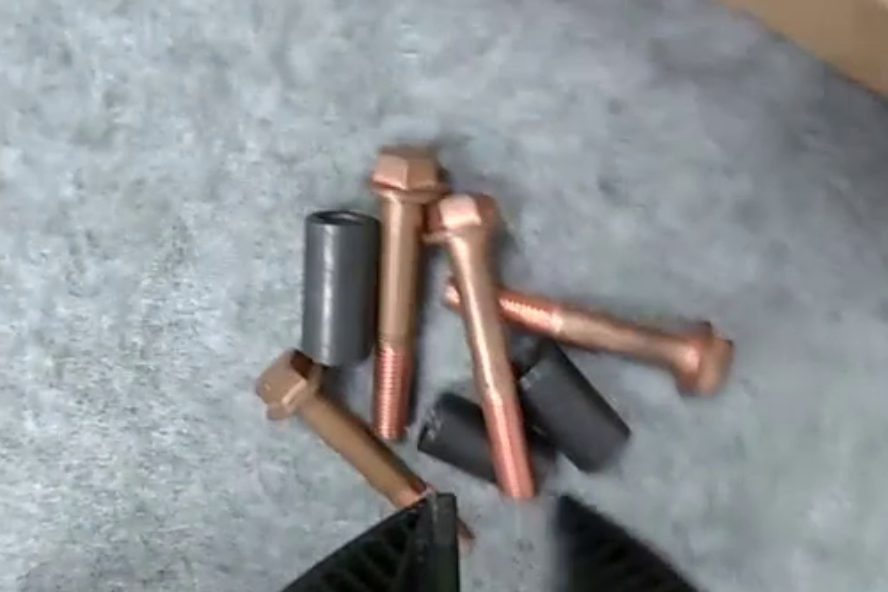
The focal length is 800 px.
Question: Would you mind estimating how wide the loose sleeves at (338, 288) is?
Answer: 0.7 inches.

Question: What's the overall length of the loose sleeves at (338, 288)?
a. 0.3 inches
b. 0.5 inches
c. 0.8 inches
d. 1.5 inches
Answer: d. 1.5 inches

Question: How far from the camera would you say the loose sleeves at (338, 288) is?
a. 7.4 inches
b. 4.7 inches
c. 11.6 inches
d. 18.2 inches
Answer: a. 7.4 inches

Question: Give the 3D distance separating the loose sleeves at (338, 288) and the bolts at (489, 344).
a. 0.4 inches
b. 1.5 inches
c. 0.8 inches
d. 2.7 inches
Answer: b. 1.5 inches

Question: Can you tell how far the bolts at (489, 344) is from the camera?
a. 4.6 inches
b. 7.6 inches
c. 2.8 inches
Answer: b. 7.6 inches

